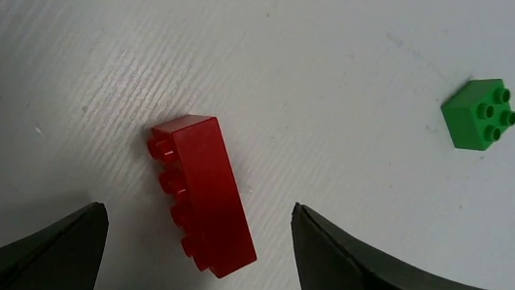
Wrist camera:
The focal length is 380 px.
1. Excluding the object nearer the left edge of the view, which one remains, the green lego at x=478, y=113 or the red lego at x=188, y=144?
The green lego
2. After rotating the image 360 degrees, is the red lego at x=188, y=144 on the left or right of the green lego at x=478, y=113?
Left
